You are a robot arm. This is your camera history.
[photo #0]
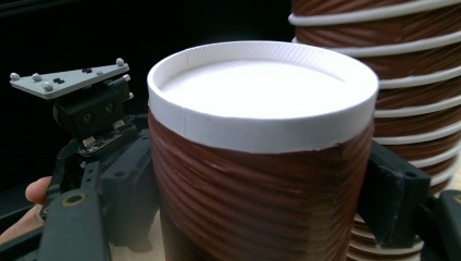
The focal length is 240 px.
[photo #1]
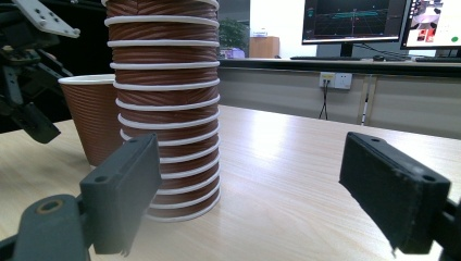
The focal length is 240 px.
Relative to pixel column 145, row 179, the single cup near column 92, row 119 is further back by 7 inches.
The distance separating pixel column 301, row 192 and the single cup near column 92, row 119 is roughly 9 inches.
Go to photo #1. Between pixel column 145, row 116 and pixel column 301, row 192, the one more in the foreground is pixel column 145, row 116.
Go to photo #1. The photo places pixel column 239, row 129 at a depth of 18 inches.
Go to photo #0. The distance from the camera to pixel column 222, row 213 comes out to 2 inches.
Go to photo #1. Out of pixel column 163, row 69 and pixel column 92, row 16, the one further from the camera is pixel column 92, row 16.
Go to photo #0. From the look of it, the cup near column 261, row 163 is 2 inches from the camera.
